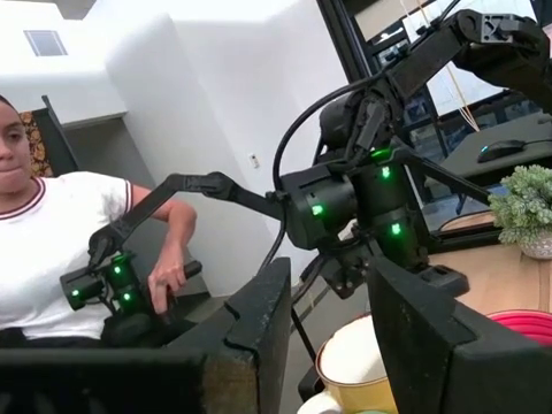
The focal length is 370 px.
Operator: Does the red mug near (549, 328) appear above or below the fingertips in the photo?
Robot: The red mug near (549, 328) appears below the fingertips in the photo.
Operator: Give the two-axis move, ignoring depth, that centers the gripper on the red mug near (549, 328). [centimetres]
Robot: About 16 cm to the right and 11 cm down.
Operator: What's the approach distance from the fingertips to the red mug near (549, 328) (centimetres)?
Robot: 11 cm or so.
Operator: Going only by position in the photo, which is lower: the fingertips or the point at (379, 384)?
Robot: The point at (379, 384) is lower in the photo.
